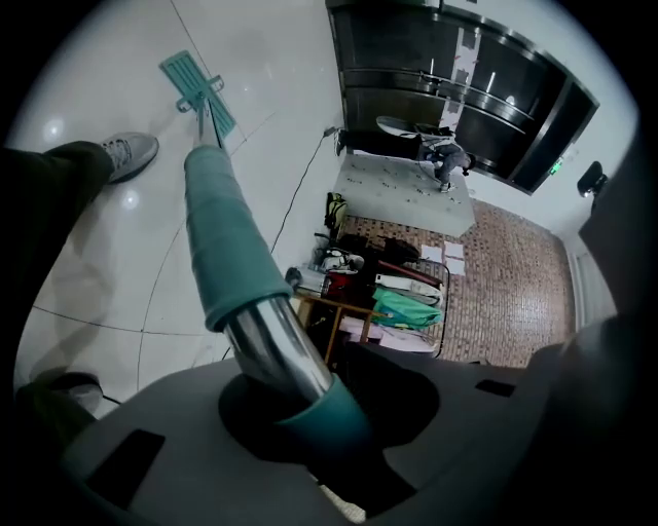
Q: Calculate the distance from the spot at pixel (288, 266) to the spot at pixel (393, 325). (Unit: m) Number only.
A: 1.17
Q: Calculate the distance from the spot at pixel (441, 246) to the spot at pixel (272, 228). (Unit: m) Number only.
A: 2.04
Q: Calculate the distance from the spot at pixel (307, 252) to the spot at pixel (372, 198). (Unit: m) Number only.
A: 1.00
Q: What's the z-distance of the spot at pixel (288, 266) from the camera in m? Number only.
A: 1.17
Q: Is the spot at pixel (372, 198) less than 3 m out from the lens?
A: Yes.
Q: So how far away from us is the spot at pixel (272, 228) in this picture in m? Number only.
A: 0.91
